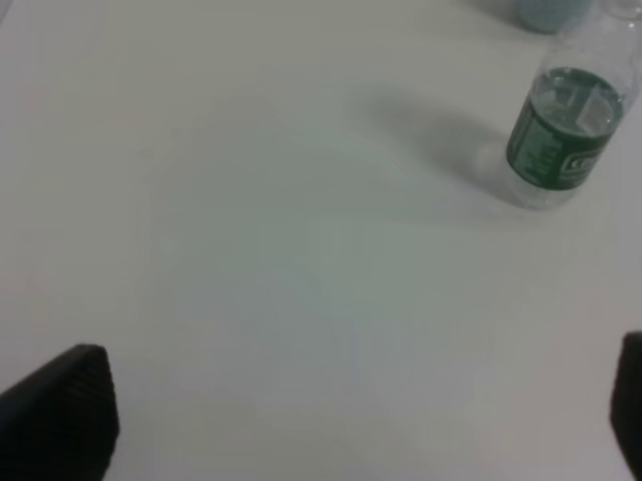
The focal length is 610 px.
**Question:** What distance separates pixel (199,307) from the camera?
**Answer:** Close to 37 cm.

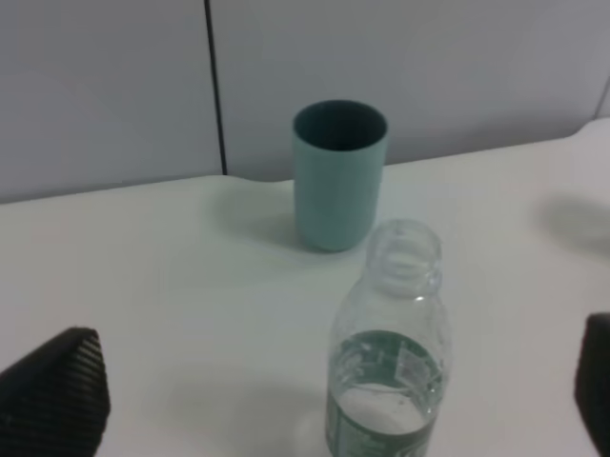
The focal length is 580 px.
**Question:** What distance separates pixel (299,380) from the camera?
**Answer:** Close to 38 cm.

